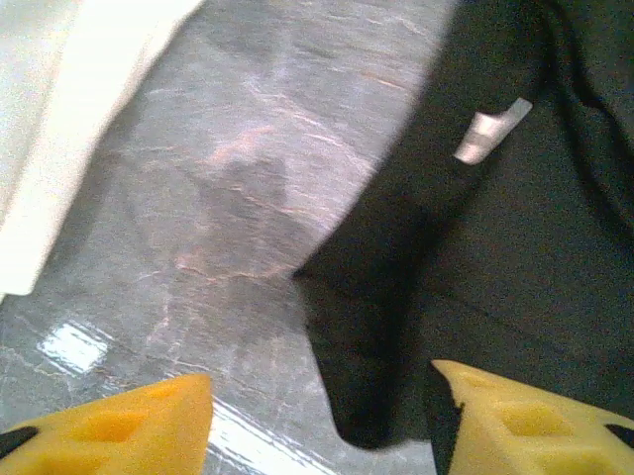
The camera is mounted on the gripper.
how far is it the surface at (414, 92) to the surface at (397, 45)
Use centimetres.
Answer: The distance is about 1.8 centimetres.
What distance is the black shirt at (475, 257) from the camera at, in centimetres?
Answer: Estimated at 15.2 centimetres.
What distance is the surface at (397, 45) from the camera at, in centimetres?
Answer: I'd estimate 14.3 centimetres.
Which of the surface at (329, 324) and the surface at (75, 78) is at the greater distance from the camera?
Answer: the surface at (329, 324)
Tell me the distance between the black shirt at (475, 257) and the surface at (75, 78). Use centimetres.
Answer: That's roughly 14.8 centimetres.
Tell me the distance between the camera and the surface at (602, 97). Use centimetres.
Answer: Depth: 14.7 centimetres.
